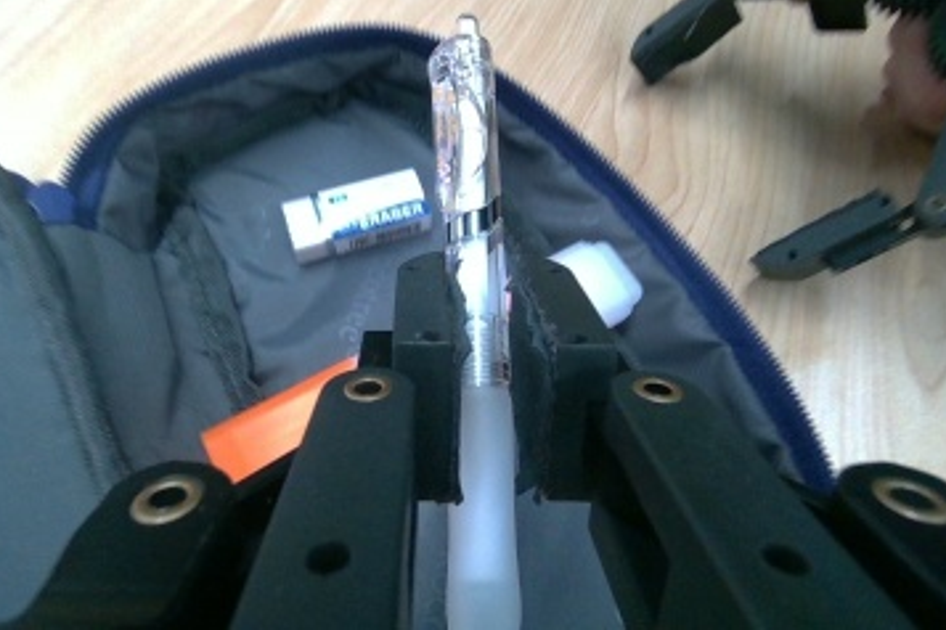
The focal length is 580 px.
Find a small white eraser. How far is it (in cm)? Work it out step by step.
Position in the image: (589, 258)
Edge pixels: (573, 244), (630, 311)
Size in the image = sqrt((630 - 573)**2 + (311 - 244)**2) = 88 px
True size ~ 2.5 cm
Depth = focal length * true size / size in the image = 580 * 2.5 / 88 = 16.5 cm
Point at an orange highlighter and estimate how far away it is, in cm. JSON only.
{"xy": [258, 438], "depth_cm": 13.1}
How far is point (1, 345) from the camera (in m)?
0.128
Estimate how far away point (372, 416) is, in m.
0.072
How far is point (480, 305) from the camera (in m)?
0.102
